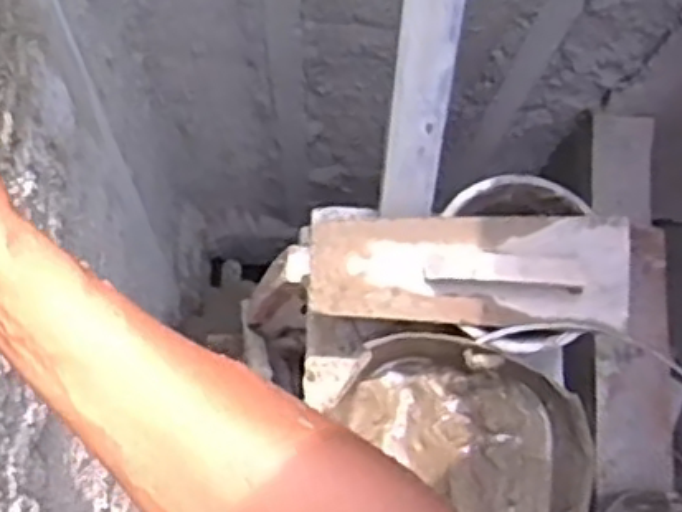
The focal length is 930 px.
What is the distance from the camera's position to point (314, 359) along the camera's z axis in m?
1.427

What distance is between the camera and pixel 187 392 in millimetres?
410

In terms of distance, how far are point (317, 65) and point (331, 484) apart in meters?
1.722

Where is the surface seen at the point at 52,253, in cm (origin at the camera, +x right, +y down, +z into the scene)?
(-12.9, -0.1, 41.0)

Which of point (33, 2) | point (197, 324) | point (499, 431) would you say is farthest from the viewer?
point (197, 324)

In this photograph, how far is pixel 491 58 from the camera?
2003mm

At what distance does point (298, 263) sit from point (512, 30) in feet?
2.548

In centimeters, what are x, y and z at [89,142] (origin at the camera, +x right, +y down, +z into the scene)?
(-43.7, -19.7, 160.5)

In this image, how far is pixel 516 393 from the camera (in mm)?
1362

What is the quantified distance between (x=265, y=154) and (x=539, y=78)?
0.843m

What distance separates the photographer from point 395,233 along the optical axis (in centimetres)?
128.2

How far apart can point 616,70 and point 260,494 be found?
188.8 cm

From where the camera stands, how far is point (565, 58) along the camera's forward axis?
80.20 inches

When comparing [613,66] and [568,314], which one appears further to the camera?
[613,66]

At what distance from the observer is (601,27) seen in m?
1.906

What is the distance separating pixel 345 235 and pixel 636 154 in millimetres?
1121

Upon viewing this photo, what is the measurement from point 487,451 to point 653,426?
3.165 ft

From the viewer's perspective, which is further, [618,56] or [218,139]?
[218,139]

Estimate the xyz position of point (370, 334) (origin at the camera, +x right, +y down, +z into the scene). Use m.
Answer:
(0.045, 0.120, 1.429)

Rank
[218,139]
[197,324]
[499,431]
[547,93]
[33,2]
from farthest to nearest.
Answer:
[197,324] > [218,139] > [547,93] > [499,431] > [33,2]

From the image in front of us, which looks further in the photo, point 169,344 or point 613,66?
point 613,66

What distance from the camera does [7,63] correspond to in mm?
1124

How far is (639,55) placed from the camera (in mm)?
2023
